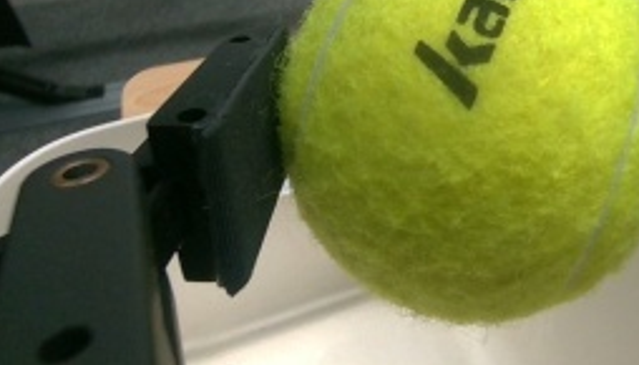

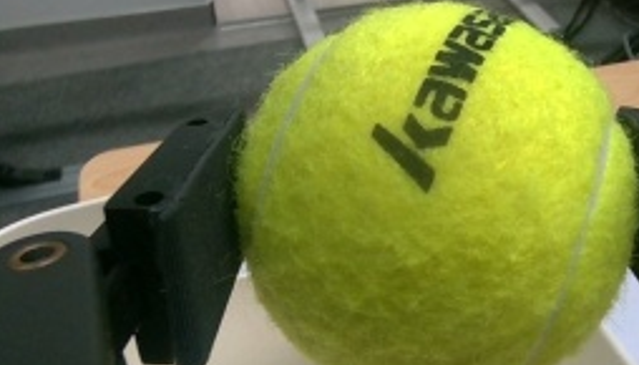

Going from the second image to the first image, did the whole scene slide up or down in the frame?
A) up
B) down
A
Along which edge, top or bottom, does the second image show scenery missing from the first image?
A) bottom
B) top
B
